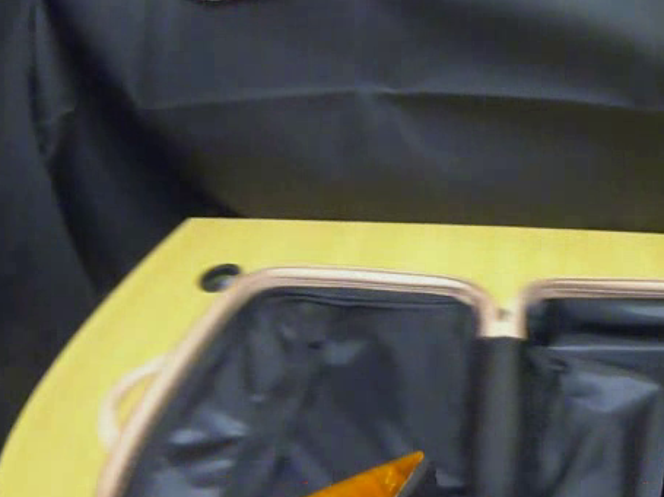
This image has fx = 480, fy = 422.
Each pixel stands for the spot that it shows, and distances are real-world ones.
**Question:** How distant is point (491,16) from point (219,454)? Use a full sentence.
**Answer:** A straight line from point (219,454) to point (491,16) would be 47.8 cm long.

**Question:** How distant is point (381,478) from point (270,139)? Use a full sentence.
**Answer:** A straight line from point (270,139) to point (381,478) would be 49.0 cm long.

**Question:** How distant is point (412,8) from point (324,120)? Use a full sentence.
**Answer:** A straight line from point (324,120) to point (412,8) would be 16.7 cm long.

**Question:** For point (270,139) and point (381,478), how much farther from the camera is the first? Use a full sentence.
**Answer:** The camera's distance to point (270,139) is greater than its distance to point (381,478) by 42.9 cm.

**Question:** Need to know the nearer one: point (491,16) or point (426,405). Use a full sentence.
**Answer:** Of point (491,16) and point (426,405), the lower depth value goes to point (426,405).

